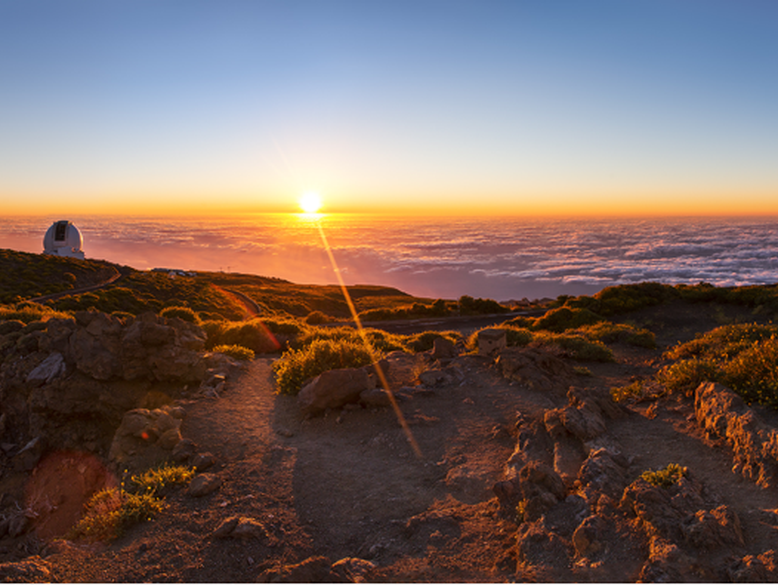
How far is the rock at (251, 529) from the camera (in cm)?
554.7
